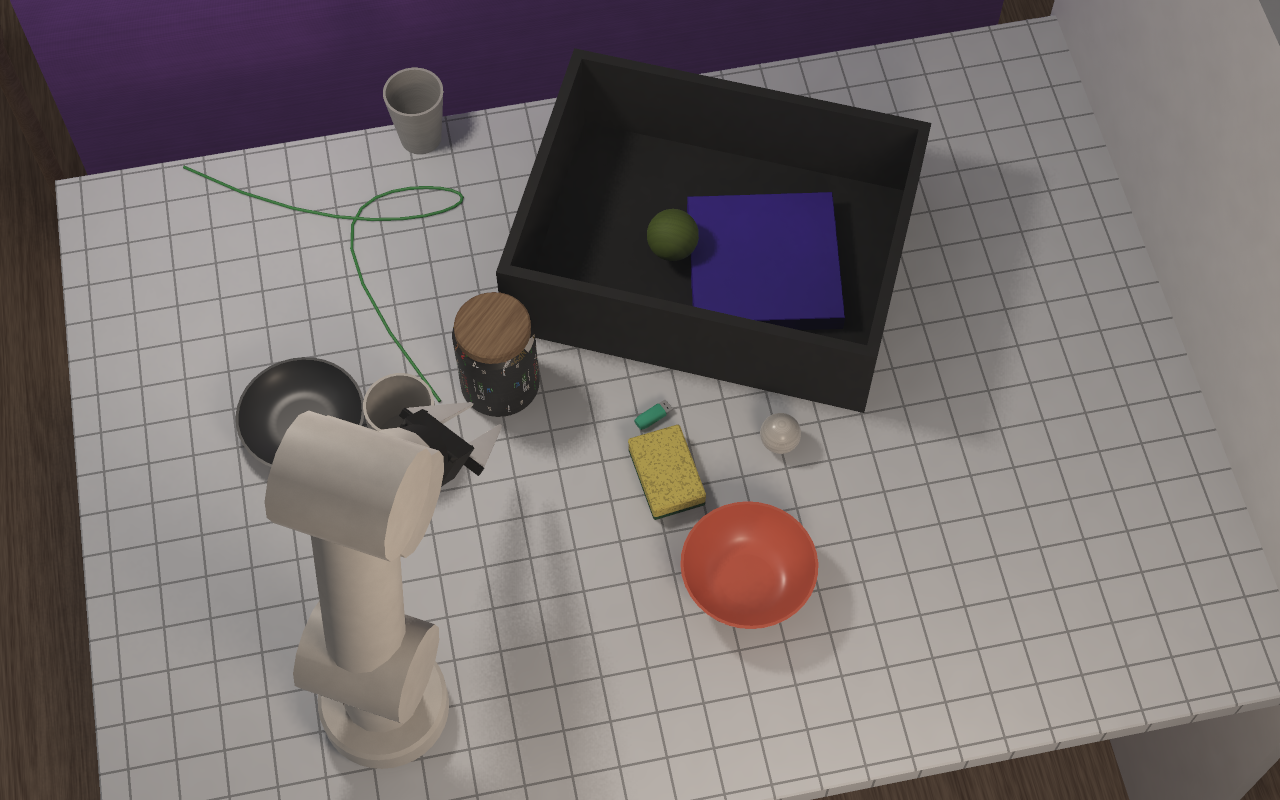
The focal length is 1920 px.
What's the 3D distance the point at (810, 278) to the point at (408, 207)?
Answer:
About 0.46 m.
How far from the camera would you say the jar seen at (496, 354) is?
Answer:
About 1.93 m.
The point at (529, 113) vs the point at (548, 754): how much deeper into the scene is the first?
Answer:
About 0.36 m.
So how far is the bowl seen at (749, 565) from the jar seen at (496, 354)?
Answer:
About 0.33 m.
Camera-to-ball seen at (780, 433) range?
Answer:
About 1.99 m.
